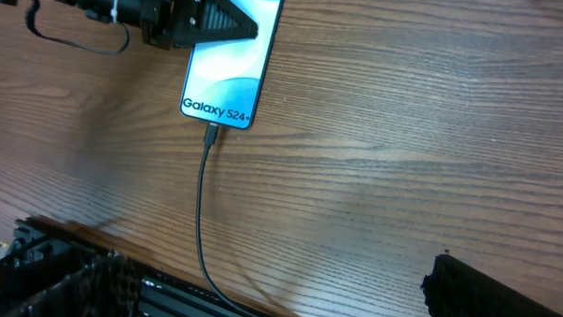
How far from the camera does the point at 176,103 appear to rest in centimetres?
37.1

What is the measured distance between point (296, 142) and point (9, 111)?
1.594 ft

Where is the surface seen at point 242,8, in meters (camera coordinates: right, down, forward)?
(-0.042, -0.160, 0.323)

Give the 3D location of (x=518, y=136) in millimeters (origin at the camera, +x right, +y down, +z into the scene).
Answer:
(200, -19, 250)

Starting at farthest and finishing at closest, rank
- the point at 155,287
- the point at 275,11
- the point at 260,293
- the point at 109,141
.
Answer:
the point at 109,141 > the point at 155,287 > the point at 260,293 > the point at 275,11

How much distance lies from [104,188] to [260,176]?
239 millimetres

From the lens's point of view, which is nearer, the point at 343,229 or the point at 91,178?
the point at 343,229

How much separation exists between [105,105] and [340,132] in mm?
323

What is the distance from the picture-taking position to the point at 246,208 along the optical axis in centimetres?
34.2

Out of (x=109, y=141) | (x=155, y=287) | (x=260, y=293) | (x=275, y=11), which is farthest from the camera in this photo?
(x=109, y=141)

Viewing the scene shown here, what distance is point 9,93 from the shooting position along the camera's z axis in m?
0.486

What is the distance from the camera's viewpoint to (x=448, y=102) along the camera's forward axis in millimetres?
268

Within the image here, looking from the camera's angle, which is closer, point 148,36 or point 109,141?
point 148,36

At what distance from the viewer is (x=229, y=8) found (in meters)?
0.289

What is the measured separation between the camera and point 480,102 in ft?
0.849

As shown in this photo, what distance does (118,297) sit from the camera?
0.085 m

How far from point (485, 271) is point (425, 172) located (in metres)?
0.099

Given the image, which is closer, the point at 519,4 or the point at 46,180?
the point at 519,4

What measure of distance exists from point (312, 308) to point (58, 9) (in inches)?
20.94

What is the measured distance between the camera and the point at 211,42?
32.9cm

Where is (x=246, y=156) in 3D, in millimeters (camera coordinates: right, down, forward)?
(-38, -2, 340)

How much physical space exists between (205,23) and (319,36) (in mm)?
112

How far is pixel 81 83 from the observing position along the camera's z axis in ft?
1.406
